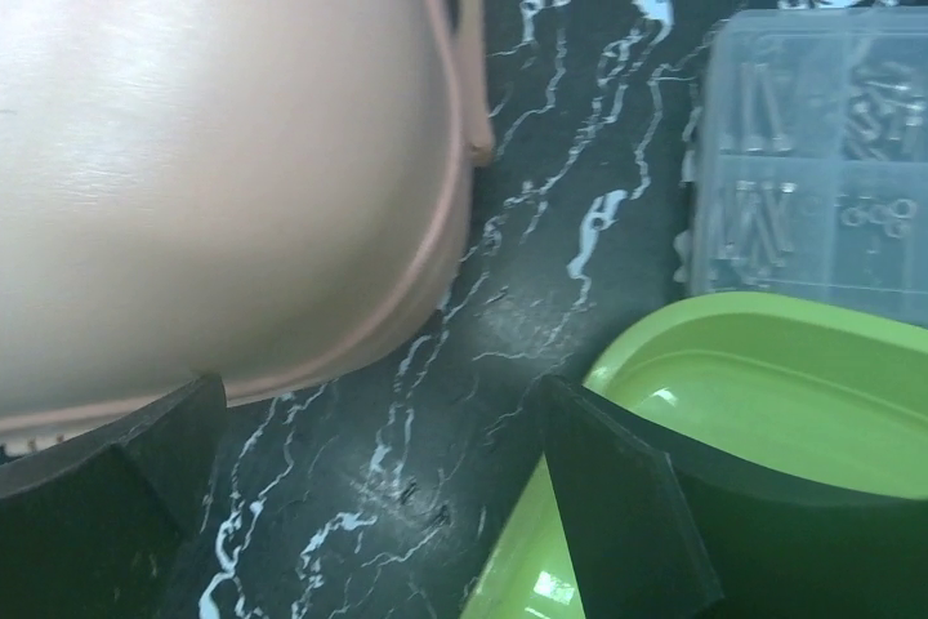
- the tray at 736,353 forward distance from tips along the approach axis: 69 mm
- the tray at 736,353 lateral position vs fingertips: right: 166 mm
